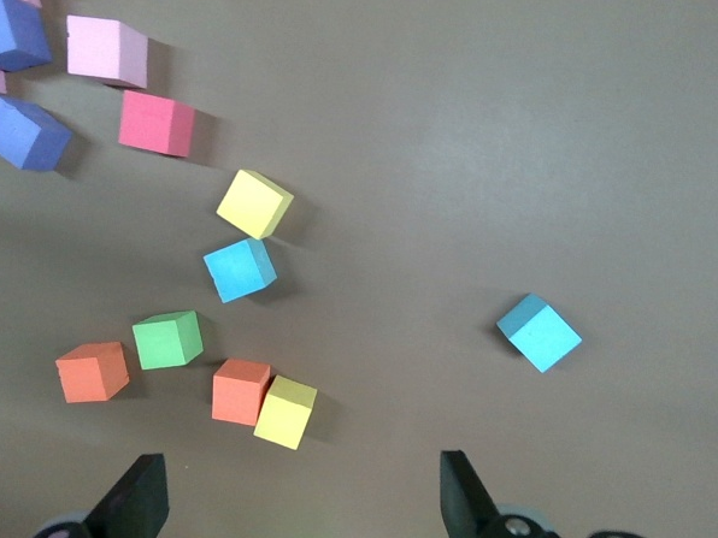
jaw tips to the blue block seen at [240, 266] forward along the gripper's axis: 16 inches
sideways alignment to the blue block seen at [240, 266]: left 4 inches
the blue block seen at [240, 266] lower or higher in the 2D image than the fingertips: higher
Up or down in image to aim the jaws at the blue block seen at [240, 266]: up
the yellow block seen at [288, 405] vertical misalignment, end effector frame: down 5 inches
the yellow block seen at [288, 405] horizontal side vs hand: left
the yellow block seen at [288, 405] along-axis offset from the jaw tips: 16 inches
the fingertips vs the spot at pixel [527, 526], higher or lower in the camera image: higher
